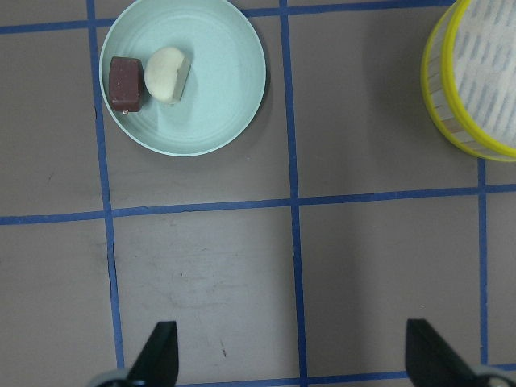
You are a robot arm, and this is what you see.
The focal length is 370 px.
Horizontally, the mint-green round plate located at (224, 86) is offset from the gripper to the left.
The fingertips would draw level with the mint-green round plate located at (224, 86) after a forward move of 32.5cm.
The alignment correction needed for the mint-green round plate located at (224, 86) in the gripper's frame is 5.7cm to the left and 16.0cm up.
